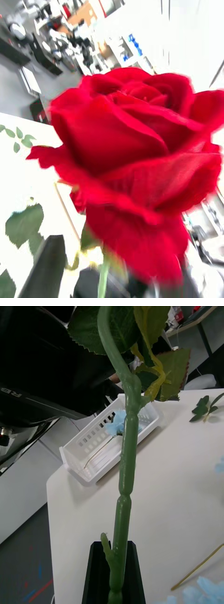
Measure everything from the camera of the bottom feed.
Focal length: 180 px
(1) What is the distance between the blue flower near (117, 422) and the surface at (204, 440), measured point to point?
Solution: approx 0.28 metres
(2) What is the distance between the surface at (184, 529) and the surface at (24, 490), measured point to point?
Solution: approx 2.47 metres
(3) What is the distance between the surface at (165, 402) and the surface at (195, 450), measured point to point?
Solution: approx 0.36 metres
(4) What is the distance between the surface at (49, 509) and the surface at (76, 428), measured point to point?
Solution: approx 1.77 metres
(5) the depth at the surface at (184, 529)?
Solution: 0.33 metres or so.
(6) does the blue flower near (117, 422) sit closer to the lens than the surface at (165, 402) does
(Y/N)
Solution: Y
